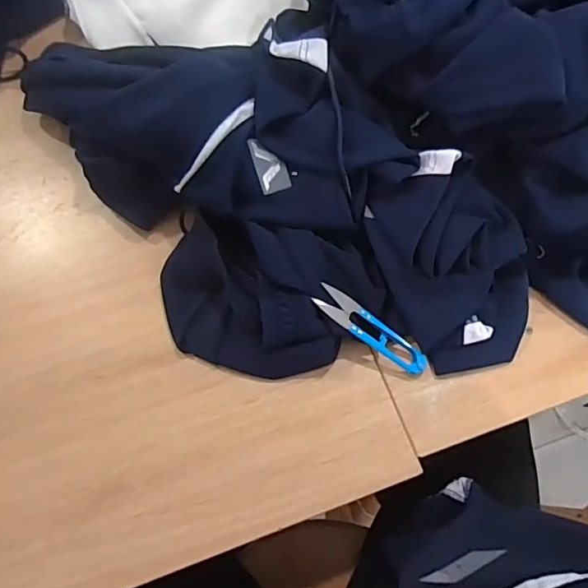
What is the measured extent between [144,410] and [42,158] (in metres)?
0.32

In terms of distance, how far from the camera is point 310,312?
0.45m

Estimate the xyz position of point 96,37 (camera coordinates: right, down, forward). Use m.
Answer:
(-0.222, -0.288, 0.555)

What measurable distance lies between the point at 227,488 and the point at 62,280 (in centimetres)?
26.7

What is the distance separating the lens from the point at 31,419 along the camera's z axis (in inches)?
18.27

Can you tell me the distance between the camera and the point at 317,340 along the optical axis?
0.44 meters

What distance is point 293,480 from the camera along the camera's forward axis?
0.43 metres

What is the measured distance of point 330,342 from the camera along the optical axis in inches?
17.53

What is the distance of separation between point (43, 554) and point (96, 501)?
0.06 m

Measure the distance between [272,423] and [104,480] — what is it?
6.14 inches

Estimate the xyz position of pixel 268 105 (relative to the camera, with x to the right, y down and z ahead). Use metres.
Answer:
(-0.024, -0.178, 0.466)

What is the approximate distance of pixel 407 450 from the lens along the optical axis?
437mm

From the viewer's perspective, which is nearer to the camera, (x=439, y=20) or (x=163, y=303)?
(x=439, y=20)

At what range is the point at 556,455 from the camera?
1.14 meters

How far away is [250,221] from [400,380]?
20.3 centimetres

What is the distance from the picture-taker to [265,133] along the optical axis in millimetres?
455

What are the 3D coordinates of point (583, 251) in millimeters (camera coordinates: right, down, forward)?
(281, -42, 478)

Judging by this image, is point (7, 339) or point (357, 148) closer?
point (357, 148)

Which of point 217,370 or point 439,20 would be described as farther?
point 217,370

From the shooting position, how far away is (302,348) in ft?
1.45

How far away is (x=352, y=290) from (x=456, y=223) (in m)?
0.11
